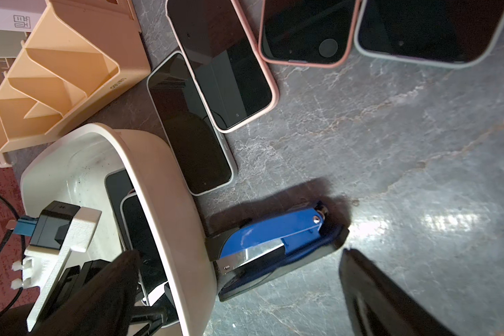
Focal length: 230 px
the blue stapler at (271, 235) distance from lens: 0.210 m.
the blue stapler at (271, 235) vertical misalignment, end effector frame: Down by 0.083 m.
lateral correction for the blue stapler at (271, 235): Right.
